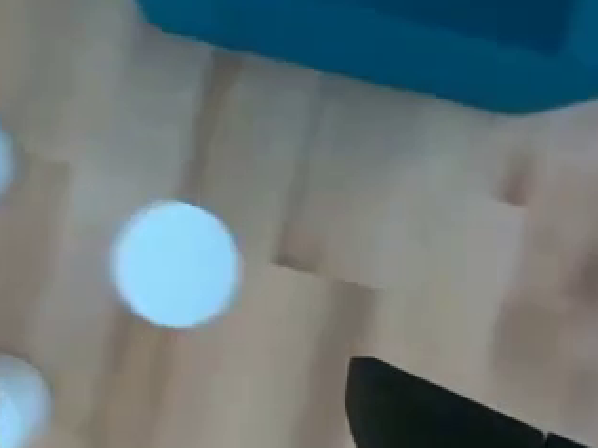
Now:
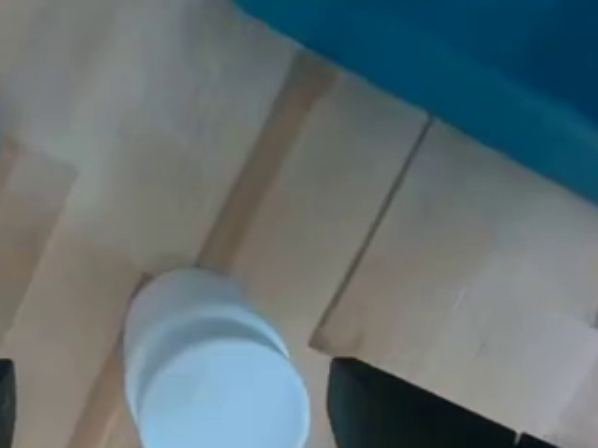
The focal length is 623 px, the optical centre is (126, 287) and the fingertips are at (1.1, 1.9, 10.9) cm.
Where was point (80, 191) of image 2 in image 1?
[77, 182]
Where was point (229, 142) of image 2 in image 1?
[176, 125]
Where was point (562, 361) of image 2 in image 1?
[491, 236]
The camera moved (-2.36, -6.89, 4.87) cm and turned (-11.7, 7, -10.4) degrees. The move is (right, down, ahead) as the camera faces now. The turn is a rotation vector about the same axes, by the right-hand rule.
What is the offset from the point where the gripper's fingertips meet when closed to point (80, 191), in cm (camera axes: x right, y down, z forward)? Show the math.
Match in image 1: (77, 182)
Lens distortion: small
Corrected for the turn = (77, 182) rotated by (11.7, -7, 10.4) degrees = (28, 27)
Shift in y = 27 - 191 = -164 px
Pixels from centre = 27 - 287 = -260 px
Depth = (focal length × move down - pixels from centre × move ahead) / shift = (623 × (-6.89) - (-260) × 4.87) / (-164) = (-4292.47 - (-1266.2)) / (-164) = -3026.27 / (-164) = 18.5 cm
Right of the camera = (x - centre x) × depth / focal length = (80 - 126) × 18.5 / 623 = -1.4 cm
Down from the camera = (y - centre y) × depth / focal length = (191 - 287) × 18.5 / 623 = -2.9 cm
Offset = (right, down, depth) - fingertips = (-1.4, -2.9, 18.5) - (1.1, 1.9, 10.9) = (-2.5, -4.8, 7.6) cm
Between the fingers? no
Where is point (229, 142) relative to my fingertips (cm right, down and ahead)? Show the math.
Match in image 1: (176, 125)
Lens distortion: small
Corrected for the turn = (176, 125) rotated by (11.7, -7, 10.4) degrees = (143, -13)
Shift in y = -13 - 142 = -155 px
Pixels from centre = -13 - 287 = -300 px
Depth = (focal length × move down - pixels from centre × move ahead) / shift = (623 × (-6.89) - (-300) × 4.87) / (-155) = (-4292.47 - (-1461)) / (-155) = -2831.47 / (-155) = 18.3 cm
Right of the camera = (x - centre x) × depth / focal length = (229 - 126) × 18.3 / 623 = 3.0 cm
Down from the camera = (y - centre y) × depth / focal length = (142 - 287) × 18.3 / 623 = -4.3 cm
Offset = (right, down, depth) - fingertips = (3.0, -4.3, 18.3) - (1.1, 1.9, 10.9) = (1.9, -6.2, 7.4) cm
Between the fingers? no
